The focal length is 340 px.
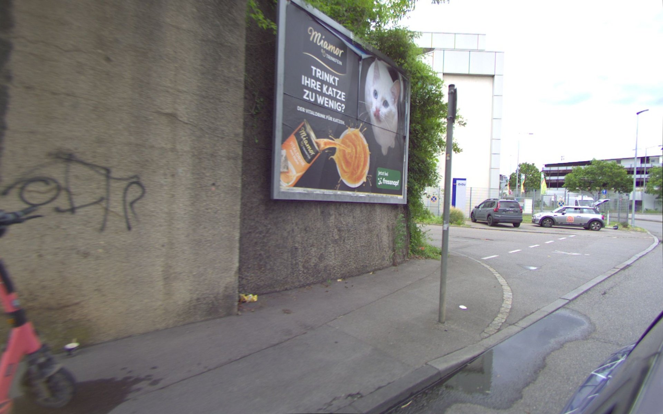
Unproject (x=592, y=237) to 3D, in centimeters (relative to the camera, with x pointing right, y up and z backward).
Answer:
(1172, -145, -1512)

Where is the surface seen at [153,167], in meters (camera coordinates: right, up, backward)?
(-1.64, 0.33, -3.24)

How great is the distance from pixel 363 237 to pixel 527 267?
4394 millimetres

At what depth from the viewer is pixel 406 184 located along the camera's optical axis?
7.93 meters

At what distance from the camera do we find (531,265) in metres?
8.31

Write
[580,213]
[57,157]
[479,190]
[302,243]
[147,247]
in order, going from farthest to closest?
[479,190]
[580,213]
[302,243]
[147,247]
[57,157]

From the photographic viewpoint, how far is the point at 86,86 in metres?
2.87

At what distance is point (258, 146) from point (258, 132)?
0.64 feet

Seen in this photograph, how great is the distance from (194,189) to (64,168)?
108 centimetres

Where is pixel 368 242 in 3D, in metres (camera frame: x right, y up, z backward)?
(0.78, -0.71, -6.42)

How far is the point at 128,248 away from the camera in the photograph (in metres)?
3.12

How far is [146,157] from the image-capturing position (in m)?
3.19

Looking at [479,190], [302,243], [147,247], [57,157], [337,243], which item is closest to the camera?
[57,157]

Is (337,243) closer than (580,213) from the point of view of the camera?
Yes

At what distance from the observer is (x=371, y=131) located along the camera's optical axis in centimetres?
643

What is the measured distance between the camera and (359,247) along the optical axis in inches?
244

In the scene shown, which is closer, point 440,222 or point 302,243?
point 302,243

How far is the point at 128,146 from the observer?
3.11m

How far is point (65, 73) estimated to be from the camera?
277 cm

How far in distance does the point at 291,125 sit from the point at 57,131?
274 cm

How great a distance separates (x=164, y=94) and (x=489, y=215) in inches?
846

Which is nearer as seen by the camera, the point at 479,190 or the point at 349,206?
the point at 349,206

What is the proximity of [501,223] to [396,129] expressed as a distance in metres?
18.3
